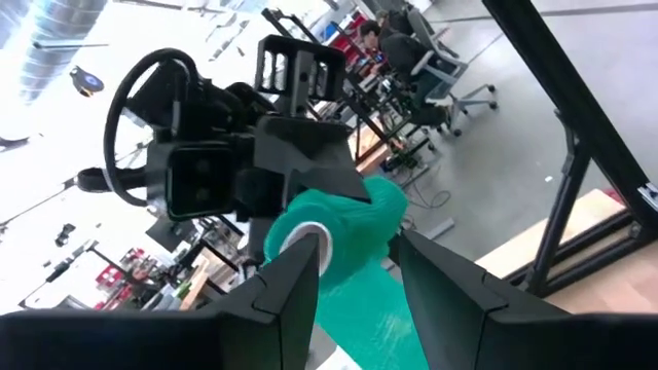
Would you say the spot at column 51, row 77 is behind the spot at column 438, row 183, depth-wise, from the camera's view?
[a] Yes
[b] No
[b] No
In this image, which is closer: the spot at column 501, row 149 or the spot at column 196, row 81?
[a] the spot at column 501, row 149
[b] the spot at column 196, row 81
[b] the spot at column 196, row 81
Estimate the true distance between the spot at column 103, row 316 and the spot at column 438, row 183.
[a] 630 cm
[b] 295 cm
[b] 295 cm
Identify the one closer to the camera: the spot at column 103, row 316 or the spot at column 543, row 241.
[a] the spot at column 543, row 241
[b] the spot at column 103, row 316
[b] the spot at column 103, row 316
